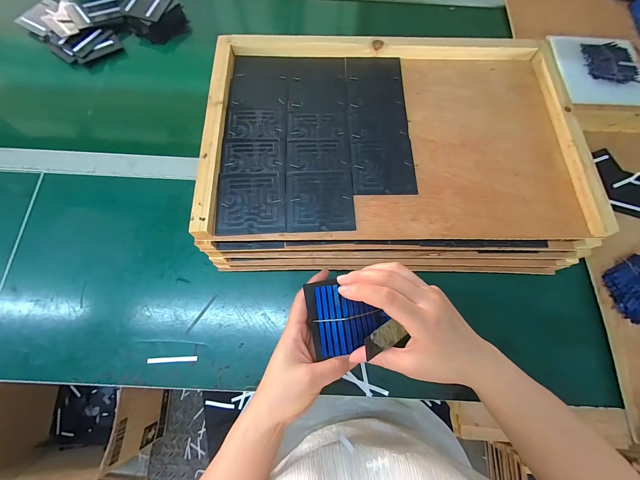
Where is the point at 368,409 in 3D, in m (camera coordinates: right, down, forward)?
(0.071, 0.250, 0.399)

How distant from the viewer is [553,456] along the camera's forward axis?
255mm

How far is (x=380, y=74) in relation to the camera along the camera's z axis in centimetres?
38.7

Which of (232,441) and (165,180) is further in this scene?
(165,180)

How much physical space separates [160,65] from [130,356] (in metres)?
0.556

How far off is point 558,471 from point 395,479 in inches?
6.32

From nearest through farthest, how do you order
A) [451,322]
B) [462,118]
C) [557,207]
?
[451,322] < [557,207] < [462,118]

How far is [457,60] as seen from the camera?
0.398 m

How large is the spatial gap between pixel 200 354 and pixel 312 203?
25.3 cm

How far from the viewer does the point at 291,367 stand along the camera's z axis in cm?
26.5

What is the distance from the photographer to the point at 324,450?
10.63 inches

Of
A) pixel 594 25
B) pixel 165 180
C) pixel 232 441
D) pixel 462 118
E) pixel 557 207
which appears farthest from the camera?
pixel 594 25

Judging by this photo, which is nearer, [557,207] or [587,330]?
[557,207]

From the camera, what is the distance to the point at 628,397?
349 mm

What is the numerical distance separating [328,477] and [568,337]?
1.225 ft

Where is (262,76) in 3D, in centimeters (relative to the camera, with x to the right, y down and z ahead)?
(-8.2, -23.1, 38.0)

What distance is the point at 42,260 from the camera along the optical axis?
0.394m

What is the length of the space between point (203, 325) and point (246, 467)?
177 mm

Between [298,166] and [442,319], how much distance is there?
0.766ft

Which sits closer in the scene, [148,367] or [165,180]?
[148,367]

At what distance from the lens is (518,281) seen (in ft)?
1.301

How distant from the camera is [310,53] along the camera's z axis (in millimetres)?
396

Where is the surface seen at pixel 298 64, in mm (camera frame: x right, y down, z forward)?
(-31, -256, 393)
